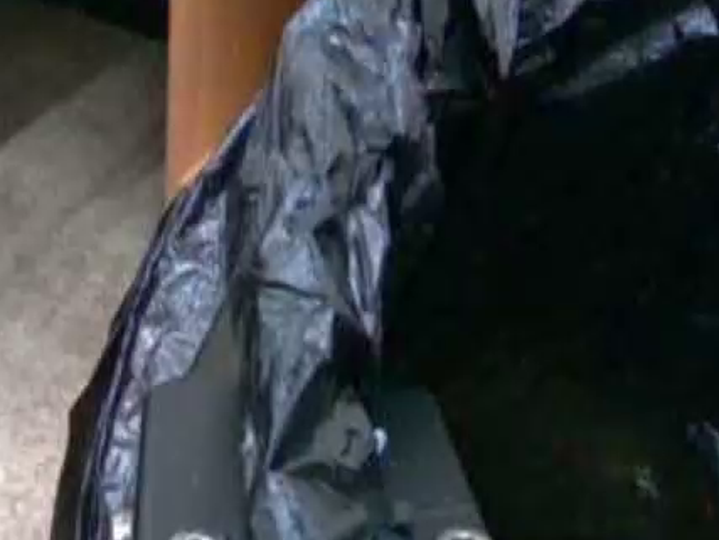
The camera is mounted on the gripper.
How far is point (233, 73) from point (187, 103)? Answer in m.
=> 0.07 m.
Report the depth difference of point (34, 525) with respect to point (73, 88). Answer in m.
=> -0.41 m.
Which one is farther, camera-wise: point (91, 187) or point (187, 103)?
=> Point (91, 187).
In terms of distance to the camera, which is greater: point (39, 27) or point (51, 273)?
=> Point (39, 27).
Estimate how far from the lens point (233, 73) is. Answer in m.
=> 0.73 m.
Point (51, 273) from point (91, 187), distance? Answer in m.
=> 0.12 m.
